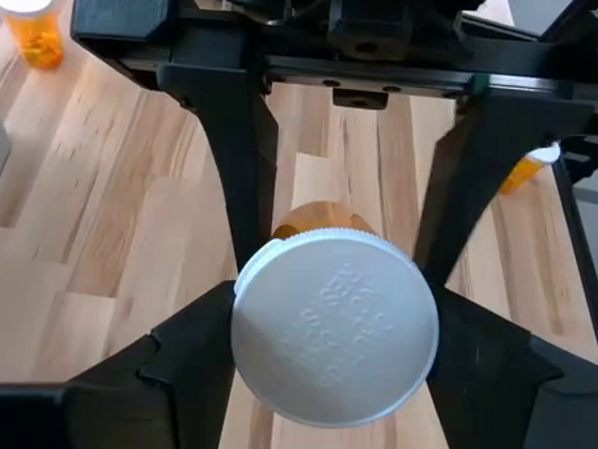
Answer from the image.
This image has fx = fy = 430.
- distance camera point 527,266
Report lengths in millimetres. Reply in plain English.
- Relative to the camera, point 527,266 sits at a depth of 435 mm.
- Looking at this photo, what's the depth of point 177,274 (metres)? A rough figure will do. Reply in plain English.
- From the lens, point 177,274 is about 0.35 m away.
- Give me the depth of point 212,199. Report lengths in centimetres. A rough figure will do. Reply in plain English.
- Measured from the camera, point 212,199 is 39 cm away.
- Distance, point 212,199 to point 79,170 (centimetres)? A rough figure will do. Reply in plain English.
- The straight-line distance between point 212,199 and point 79,170 is 12 cm.
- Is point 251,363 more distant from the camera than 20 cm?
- no
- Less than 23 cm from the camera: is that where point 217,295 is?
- yes
